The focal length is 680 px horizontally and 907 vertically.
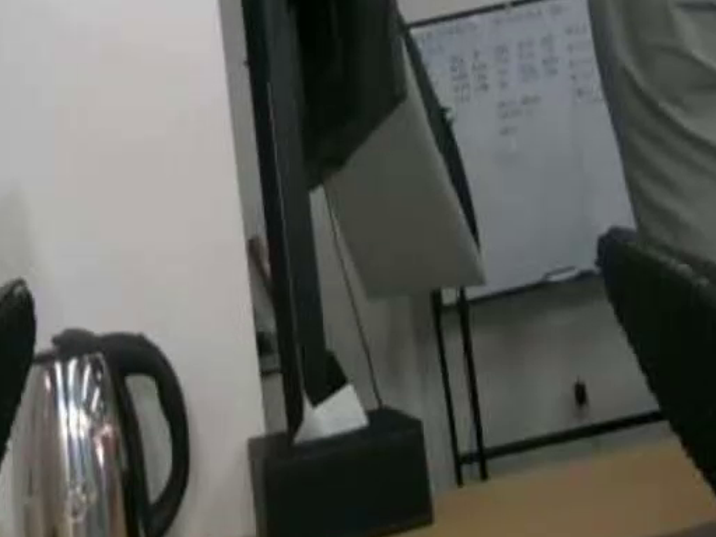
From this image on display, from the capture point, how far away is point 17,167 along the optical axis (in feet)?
2.740

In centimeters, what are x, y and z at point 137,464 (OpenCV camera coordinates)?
(-25.8, 17.4, 77.9)

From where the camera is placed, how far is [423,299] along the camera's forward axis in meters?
3.115

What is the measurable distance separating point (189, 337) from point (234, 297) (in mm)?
71

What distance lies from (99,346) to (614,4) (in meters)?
1.093

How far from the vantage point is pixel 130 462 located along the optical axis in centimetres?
76.9

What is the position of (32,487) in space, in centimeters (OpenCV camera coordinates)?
(-35.6, 18.2, 71.3)

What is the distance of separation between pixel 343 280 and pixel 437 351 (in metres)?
0.482

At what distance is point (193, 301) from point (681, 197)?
95.1cm

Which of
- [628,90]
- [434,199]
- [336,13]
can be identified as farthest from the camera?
[434,199]

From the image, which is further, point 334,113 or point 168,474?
point 334,113

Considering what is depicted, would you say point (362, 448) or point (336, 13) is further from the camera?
point (336, 13)

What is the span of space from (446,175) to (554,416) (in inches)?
65.59

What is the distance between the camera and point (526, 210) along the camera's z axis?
9.480 ft

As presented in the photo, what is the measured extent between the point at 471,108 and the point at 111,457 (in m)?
2.304

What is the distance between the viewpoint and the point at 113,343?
0.781 m

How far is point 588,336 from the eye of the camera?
10.729ft

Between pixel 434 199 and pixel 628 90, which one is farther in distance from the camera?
pixel 434 199

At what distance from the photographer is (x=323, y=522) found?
2.609 feet

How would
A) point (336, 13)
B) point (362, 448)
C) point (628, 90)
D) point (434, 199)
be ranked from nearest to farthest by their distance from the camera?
point (362, 448) → point (336, 13) → point (628, 90) → point (434, 199)

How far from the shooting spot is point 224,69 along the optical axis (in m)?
0.886

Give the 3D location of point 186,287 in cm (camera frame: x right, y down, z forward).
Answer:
(-22.5, 1.9, 87.7)

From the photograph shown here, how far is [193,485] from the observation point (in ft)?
2.869
